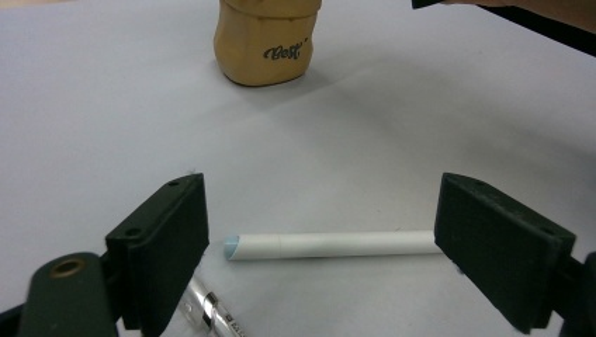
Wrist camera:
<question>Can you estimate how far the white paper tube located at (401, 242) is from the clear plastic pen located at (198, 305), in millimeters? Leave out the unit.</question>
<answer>108</answer>
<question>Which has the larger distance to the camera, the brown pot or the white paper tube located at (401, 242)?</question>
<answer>brown pot</answer>
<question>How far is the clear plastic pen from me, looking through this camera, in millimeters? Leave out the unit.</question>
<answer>135</answer>
